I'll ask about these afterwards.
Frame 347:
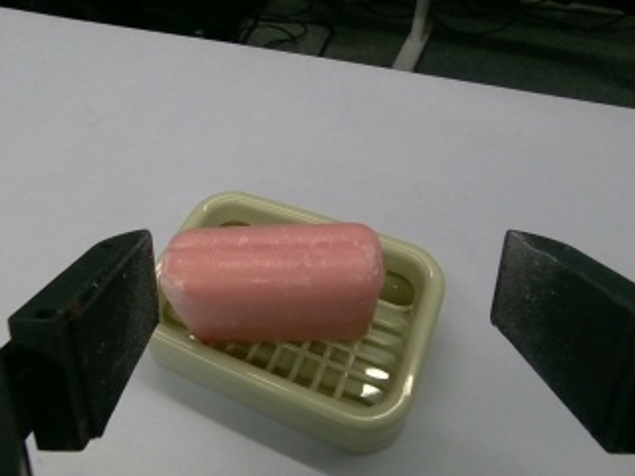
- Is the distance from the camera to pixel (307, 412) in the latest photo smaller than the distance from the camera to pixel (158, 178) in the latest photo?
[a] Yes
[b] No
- a
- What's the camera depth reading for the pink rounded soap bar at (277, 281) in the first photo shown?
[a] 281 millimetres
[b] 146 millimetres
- b
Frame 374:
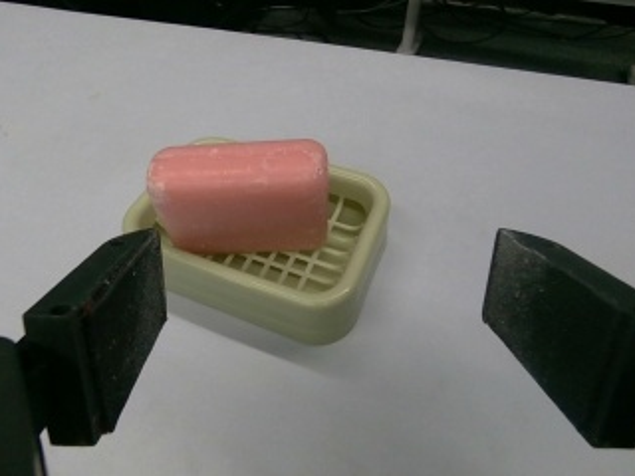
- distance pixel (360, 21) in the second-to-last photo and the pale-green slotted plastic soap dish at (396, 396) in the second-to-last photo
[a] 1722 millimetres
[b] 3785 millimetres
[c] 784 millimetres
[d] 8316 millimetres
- a
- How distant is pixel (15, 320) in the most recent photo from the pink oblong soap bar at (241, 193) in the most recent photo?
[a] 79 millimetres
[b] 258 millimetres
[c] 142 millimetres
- c
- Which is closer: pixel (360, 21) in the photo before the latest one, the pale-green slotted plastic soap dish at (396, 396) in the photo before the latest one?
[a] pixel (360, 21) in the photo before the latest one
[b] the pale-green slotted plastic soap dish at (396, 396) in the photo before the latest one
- b
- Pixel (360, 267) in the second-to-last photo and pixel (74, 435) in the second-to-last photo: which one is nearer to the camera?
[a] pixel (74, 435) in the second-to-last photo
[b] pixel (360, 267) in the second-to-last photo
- a
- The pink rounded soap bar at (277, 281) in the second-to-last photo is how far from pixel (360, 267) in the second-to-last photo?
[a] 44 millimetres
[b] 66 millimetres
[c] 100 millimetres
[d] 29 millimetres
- d
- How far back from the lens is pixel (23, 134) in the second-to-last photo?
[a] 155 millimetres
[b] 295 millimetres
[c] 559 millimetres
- b
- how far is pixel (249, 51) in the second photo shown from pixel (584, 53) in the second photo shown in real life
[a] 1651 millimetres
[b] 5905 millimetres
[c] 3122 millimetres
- a
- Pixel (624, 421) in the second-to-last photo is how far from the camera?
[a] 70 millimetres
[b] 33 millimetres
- a
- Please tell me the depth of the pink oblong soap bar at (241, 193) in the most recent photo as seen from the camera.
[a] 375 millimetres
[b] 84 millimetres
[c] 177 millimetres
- c
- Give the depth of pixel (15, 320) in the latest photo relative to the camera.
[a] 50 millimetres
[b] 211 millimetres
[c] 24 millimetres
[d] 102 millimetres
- b
